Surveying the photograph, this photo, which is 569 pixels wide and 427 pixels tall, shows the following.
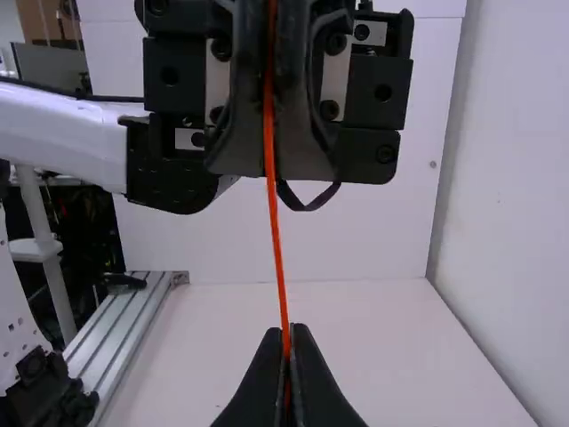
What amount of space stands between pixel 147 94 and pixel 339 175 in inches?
3.10

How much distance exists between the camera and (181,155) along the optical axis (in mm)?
148

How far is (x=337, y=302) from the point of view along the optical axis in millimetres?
812

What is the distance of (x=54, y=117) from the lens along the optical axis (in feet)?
0.77

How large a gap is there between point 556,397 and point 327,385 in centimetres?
65.1

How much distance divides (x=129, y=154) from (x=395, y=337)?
64.2cm

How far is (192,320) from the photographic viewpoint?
0.75 m

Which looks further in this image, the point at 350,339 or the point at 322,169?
the point at 350,339

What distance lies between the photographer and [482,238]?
70.0 cm

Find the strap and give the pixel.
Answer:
(276,231)

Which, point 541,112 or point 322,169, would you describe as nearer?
point 322,169

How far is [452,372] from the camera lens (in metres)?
0.62

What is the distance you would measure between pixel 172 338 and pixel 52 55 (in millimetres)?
1353

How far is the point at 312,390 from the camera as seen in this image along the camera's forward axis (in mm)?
60

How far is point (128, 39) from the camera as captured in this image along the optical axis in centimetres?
68.5

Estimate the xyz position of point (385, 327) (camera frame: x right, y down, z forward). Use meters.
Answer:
(0.209, 0.231, 0.728)

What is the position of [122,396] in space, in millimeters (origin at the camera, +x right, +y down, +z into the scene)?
(-268, 293, 567)

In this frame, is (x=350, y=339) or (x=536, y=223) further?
(x=350, y=339)
